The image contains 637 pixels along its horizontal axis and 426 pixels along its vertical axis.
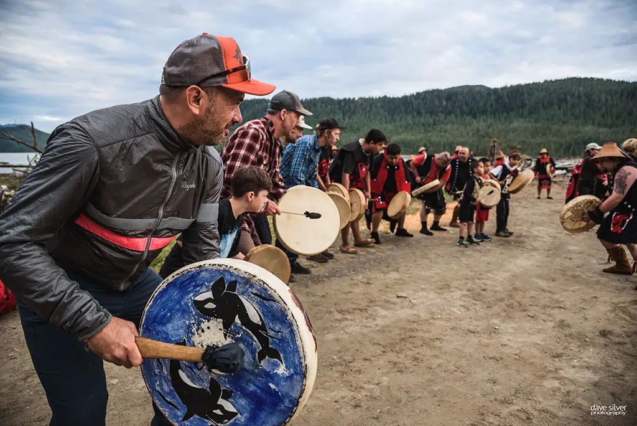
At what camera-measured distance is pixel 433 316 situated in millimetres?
4691

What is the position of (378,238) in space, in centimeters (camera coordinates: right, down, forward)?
(125, 54, 853)

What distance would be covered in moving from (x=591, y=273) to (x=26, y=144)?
9196 mm

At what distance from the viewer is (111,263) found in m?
1.68

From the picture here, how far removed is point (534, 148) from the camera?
4588cm

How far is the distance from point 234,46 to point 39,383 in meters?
3.19

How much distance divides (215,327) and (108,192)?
2.38 ft

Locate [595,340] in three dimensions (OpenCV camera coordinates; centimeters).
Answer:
(277, 128, 410)

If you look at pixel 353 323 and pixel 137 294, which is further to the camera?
pixel 353 323

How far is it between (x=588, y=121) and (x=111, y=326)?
6843 centimetres

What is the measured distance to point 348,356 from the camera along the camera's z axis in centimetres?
376

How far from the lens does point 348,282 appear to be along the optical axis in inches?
232

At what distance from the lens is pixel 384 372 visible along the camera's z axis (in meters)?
3.48

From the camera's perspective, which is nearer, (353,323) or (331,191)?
(353,323)

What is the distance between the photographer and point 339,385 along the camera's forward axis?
3.29 meters

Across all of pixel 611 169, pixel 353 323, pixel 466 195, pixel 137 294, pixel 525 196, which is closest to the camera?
pixel 137 294

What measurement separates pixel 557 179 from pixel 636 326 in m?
22.0

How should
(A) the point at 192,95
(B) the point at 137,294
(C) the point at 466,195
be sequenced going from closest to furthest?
1. (A) the point at 192,95
2. (B) the point at 137,294
3. (C) the point at 466,195

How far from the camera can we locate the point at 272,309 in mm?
1713

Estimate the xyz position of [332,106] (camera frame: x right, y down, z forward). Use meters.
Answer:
(2.02, -15.41, 59.22)

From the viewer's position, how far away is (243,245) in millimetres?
4211

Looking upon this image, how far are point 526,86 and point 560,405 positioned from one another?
76820mm

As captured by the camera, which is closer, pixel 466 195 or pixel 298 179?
pixel 298 179
